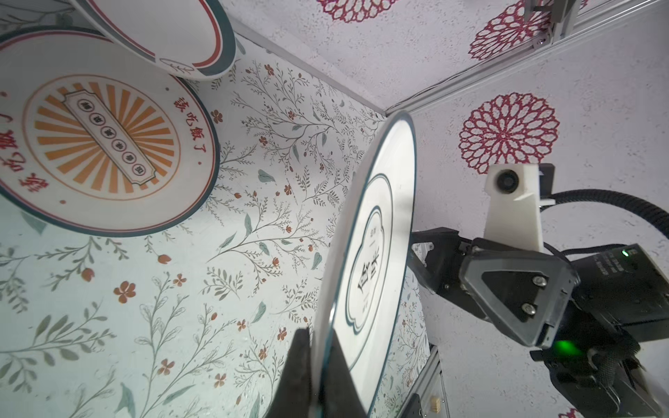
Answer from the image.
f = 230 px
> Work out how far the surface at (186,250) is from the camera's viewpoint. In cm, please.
25.9 cm
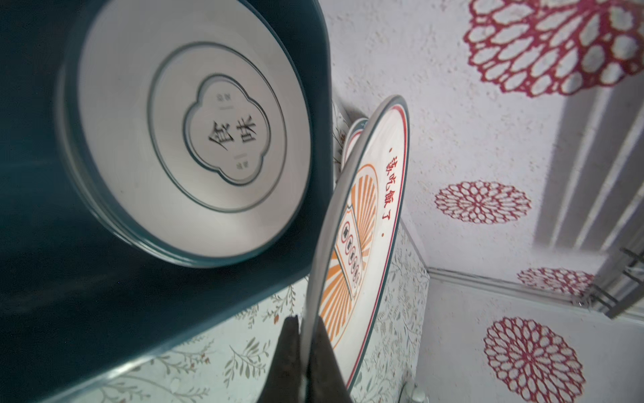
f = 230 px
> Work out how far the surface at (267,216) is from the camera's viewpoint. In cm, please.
19.7 cm
